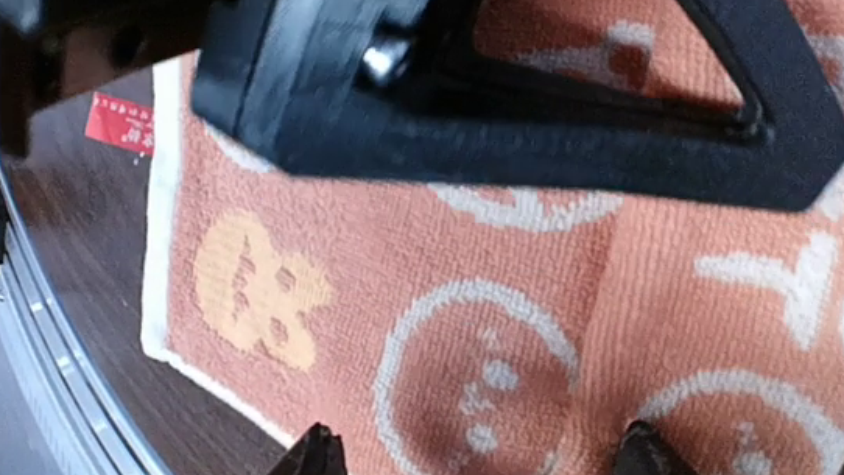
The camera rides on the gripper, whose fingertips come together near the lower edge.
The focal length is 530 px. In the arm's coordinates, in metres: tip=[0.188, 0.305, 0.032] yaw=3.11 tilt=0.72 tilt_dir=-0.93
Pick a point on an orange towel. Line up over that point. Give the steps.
Orange towel: at (481, 335)
Going straight down, the gripper lands at: (493, 441)
Error right in the picture ≈ -0.003 m
Error up in the picture ≈ 0.023 m
Picture right, in the arm's axes = (cos(yaw), sin(yaw)) = (cos(3.11), sin(3.11)) = (-1.000, 0.032)
Picture up, in the arm's axes = (-sin(yaw), cos(yaw)) = (-0.032, -1.000)
Move = error right · picture right + error up · picture up = -0.003 · (-1.000, 0.032) + 0.023 · (-0.032, -1.000) = (0.002, -0.023) m
New position = tip + move = (0.188, 0.305) + (0.002, -0.023) = (0.190, 0.282) m
Length of the move = √(0.002² + (-0.023)²) = 0.023 m
Lined up before the move (within 0.02 m)? 0.023 ≥ 0.02, so no
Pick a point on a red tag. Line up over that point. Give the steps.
Red tag: at (122, 125)
Going straight down, the gripper lands at: (493, 441)
Error right in the picture ≈ -0.121 m
Error up in the picture ≈ 0.078 m
Picture right, in the arm's axes = (cos(yaw), sin(yaw)) = (cos(3.11), sin(3.11)) = (-1.000, 0.032)
Picture up, in the arm's axes = (-sin(yaw), cos(yaw)) = (-0.032, -1.000)
Move = error right · picture right + error up · picture up = -0.121 · (-1.000, 0.032) + 0.078 · (-0.032, -1.000) = (0.119, -0.082) m
New position = tip + move = (0.188, 0.305) + (0.119, -0.082) = (0.307, 0.223) m
Length of the move = √(0.119² + (-0.082)²) = 0.145 m
Lined up before the move (within 0.02 m)? 0.145 ≥ 0.02, so no
